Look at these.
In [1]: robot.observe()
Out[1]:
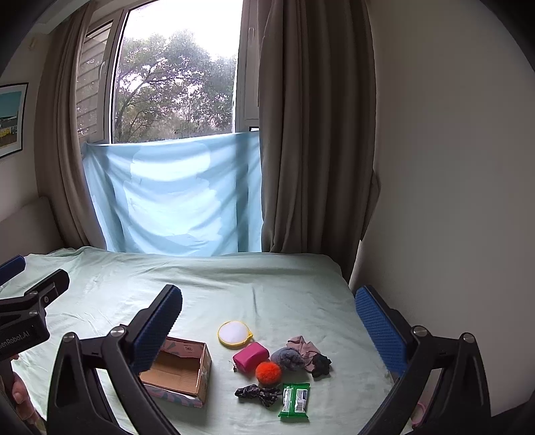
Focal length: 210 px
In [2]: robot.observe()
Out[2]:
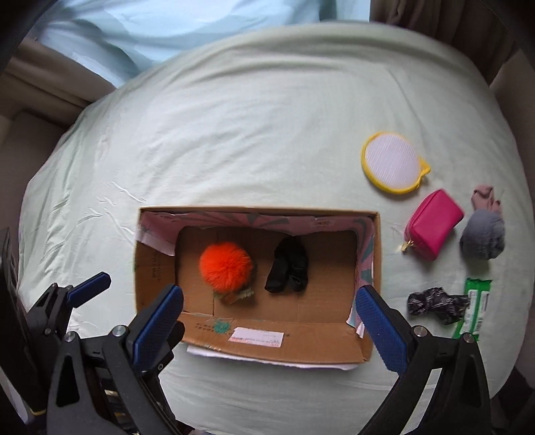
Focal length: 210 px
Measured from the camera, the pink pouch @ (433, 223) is 19.8 centimeters away.
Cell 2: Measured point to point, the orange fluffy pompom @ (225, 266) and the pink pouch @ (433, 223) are 26.9 centimeters apart.
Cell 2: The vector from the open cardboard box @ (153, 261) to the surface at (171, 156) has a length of 20.1 centimeters.
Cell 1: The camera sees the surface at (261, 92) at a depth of 69.2 centimeters.
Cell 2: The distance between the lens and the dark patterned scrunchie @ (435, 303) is 18.7 centimeters.
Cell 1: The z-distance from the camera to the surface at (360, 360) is 46.8 centimeters.
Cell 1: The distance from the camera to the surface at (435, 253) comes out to 45.9 centimeters.
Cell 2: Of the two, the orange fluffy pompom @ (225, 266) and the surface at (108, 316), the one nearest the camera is the orange fluffy pompom @ (225, 266).
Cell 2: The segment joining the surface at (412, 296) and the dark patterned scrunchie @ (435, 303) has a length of 3.7 centimeters.
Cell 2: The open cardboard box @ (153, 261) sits 25.3 centimeters from the camera.
